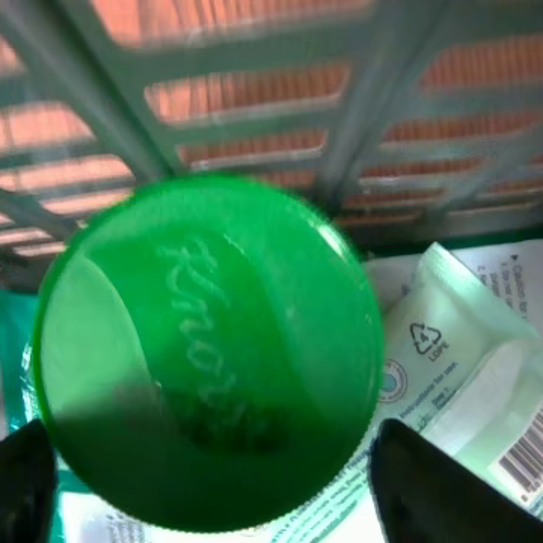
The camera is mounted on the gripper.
Prompt: To push the lid at [210, 325] away from the barcode at [531, 460], should I put my hand on the right or left side of the lid at [210, 325], as seen from the camera?
[1] left
[2] right
Response: [2] right

Prompt: Is it untrue that the lid at [210, 325] is not left of the barcode at [531, 460]?
[1] yes
[2] no
Response: [1] yes

Prompt: With only the camera's flash as light, would the barcode at [531, 460] receive less flash light than the lid at [210, 325]?
[1] no
[2] yes
Response: [2] yes

